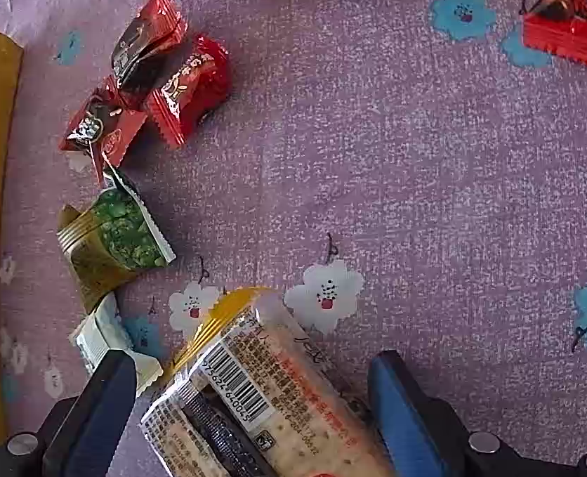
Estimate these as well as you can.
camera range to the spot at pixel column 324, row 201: 13.2 cm
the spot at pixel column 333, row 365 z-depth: 12.4 cm
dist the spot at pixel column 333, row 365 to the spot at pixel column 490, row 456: 6.0 cm
